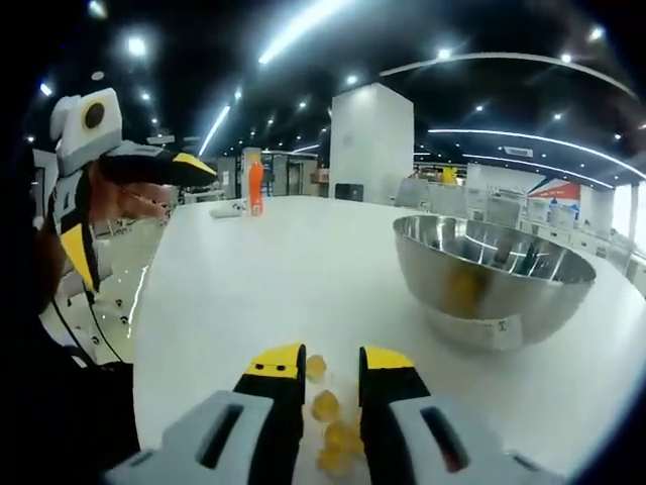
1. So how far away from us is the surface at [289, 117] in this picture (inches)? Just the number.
172.2
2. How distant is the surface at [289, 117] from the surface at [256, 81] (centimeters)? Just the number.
170.7
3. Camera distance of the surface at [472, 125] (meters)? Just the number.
3.534
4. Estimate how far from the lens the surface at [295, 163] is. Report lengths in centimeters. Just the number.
589.2
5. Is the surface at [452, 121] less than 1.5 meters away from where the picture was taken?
no
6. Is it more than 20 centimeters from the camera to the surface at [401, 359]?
no
